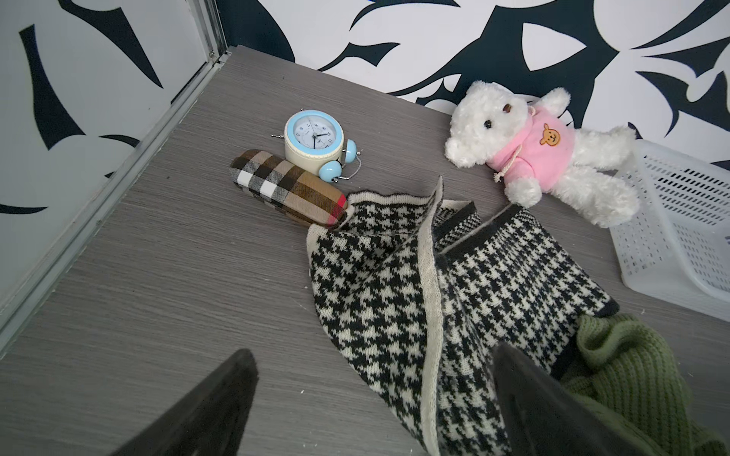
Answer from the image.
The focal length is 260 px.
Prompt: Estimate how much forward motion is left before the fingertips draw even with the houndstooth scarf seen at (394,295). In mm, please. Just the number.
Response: 145

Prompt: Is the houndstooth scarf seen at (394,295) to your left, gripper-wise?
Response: No.

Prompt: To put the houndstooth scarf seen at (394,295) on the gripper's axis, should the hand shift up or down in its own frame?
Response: down

